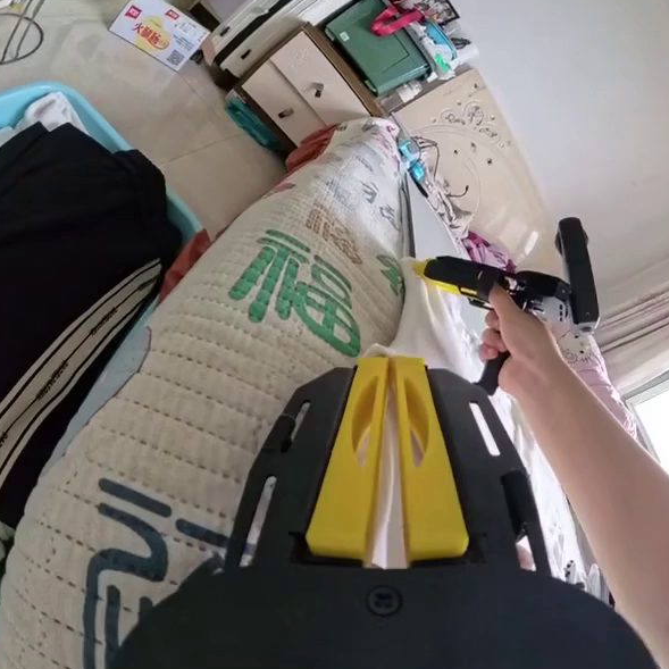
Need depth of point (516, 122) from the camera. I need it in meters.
~2.00 meters
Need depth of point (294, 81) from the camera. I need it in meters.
~1.54 meters
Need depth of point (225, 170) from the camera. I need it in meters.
~1.49 meters
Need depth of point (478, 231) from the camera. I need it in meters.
~2.52 meters
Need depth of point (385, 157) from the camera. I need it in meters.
~1.16 meters
